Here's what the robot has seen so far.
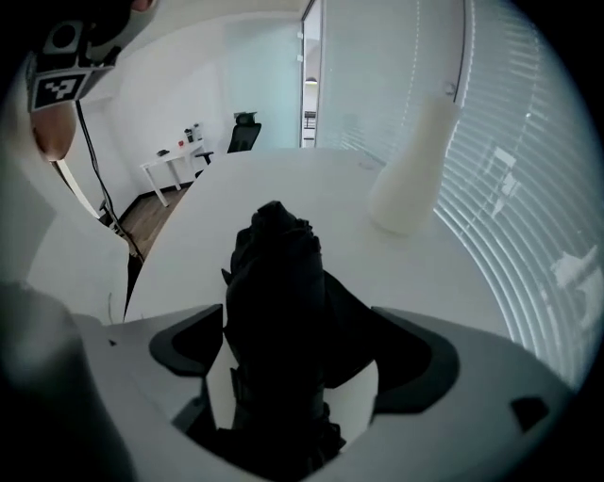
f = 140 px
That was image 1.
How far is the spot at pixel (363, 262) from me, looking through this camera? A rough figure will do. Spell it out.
One hundred eighty-five millimetres
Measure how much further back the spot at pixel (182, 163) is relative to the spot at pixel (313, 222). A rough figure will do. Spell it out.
One thousand one hundred thirty-four millimetres
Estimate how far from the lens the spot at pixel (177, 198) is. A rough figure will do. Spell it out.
One thousand five hundred one millimetres
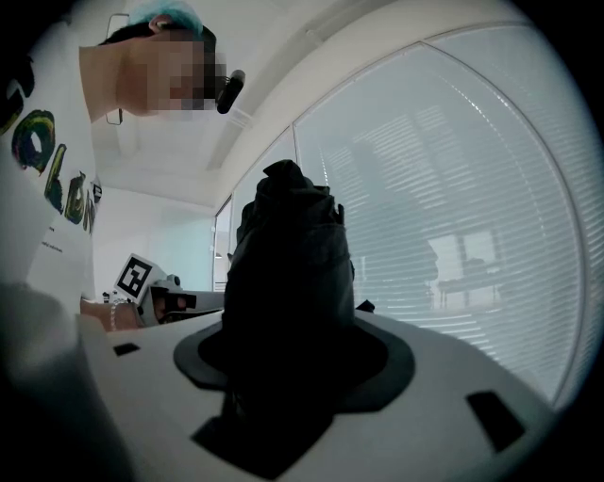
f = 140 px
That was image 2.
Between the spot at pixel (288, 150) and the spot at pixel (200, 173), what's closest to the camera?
The spot at pixel (288, 150)
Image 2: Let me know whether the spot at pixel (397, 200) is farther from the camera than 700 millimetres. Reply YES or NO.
NO
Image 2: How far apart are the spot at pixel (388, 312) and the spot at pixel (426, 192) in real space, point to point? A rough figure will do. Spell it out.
Four hundred nineteen millimetres
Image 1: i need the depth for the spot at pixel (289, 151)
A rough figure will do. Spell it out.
Five hundred eight millimetres
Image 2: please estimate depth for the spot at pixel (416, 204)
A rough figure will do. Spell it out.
Three hundred eighty-seven millimetres
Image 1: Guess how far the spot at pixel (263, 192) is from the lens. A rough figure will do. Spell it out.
Two hundred ninety-four millimetres
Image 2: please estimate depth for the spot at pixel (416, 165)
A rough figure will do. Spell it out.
Three hundred eighty-three millimetres
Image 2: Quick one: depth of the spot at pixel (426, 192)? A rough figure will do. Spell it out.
Three hundred sixty-two millimetres
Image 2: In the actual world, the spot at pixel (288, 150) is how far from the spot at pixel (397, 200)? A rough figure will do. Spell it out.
Eight hundred thirty-four millimetres
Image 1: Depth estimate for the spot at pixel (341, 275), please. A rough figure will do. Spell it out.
One hundred seventy-three millimetres
